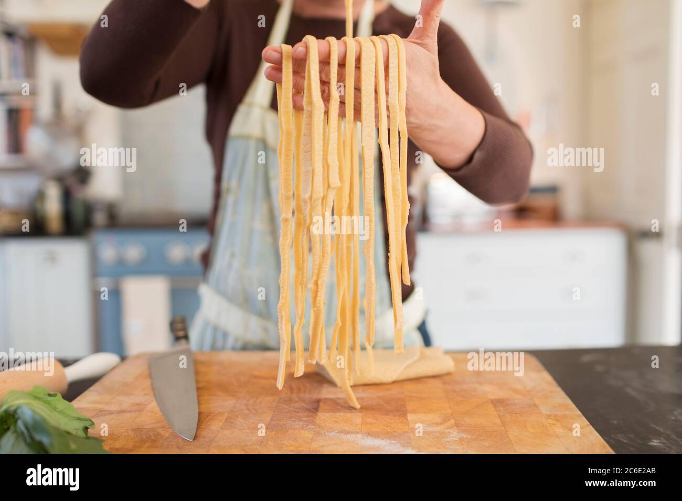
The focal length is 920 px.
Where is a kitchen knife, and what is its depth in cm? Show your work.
Position in the image: (177, 383)
Edges: (172, 319), (181, 436)
Size in pixels = √((181 - 172)² + (436 - 319)²) = 117 px
True size ≈ 14.6 cm
Depth = focal length × true size / size in pixels = 920 × 14.6 / 117 = 114.8 cm
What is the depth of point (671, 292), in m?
2.524
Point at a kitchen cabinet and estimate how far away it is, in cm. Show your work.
Position in the image: (525, 287)
Edges: (416, 285), (625, 289)
Size in pixels = √((625 - 416)² + (289 - 285)²) = 209 px
True size ≈ 64.3 cm
Depth = focal length × true size / size in pixels = 920 × 64.3 / 209 = 283.0 cm
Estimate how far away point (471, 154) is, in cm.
122.9
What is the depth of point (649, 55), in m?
2.616
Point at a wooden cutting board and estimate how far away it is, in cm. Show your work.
Position in the image: (331, 421)
Edges: (77, 405), (597, 433)
Size in pixels = √((597 - 77)² + (433 - 405)²) = 521 px
True size ≈ 60.3 cm
Depth = focal length × true size / size in pixels = 920 × 60.3 / 521 = 106.5 cm
